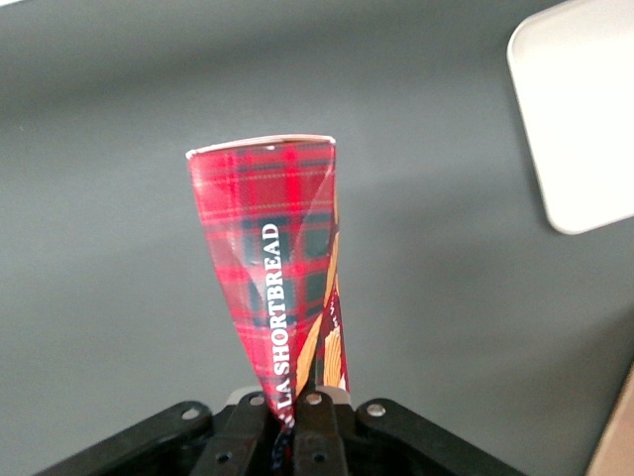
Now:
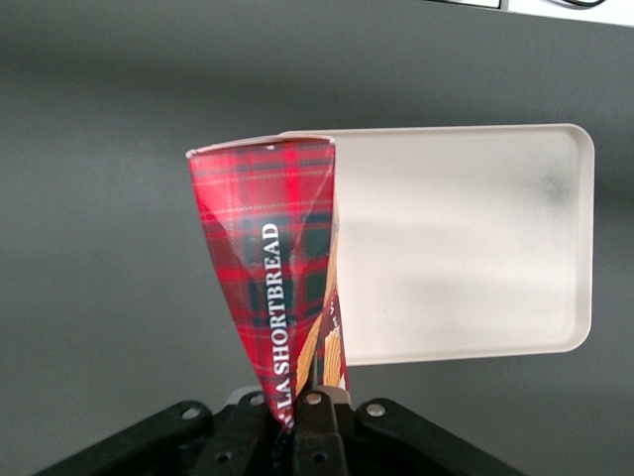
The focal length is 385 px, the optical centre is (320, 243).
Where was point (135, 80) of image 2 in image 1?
[372, 22]
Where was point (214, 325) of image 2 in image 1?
[493, 219]
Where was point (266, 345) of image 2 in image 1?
moved
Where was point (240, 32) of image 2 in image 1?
out of view
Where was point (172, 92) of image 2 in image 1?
[408, 21]
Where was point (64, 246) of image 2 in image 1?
[350, 190]
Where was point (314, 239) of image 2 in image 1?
moved
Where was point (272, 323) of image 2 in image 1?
moved
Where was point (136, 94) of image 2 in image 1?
[376, 35]
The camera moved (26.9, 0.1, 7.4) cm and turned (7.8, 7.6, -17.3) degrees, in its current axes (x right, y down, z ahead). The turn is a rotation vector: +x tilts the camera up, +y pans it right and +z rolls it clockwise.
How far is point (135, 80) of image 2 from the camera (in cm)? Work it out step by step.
Match in image 1: (372, 22)
Lens distortion: small
Without the rotation = (372, 22) rotated by (-7.8, -7.6, 17.3) degrees = (370, 105)
Disparity in x = 370 - 135 = 235 px
Pixels from centre = 370 - 320 = 50 px
Depth = (focal length · move right - pixels from centre · move ahead) / disparity = (385 · 26.9 - 50 · 7.4) / 235 = (10356.5 - 370) / 235 = 9986.5 / 235 = 42.5 cm
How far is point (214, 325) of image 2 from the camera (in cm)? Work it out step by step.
Match in image 1: (493, 219)
Lens distortion: small
Without the rotation = (493, 219) rotated by (-7.8, -7.6, 17.3) degrees = (428, 314)
Disparity in x = 428 - 214 = 214 px
Pixels from centre = 428 - 320 = 108 px
Depth = (focal length · move right - pixels from centre · move ahead) / disparity = (385 · 26.9 - 108 · 7.4) / 214 = (10356.5 - 799.2) / 214 = 9557.3 / 214 = 44.7 cm
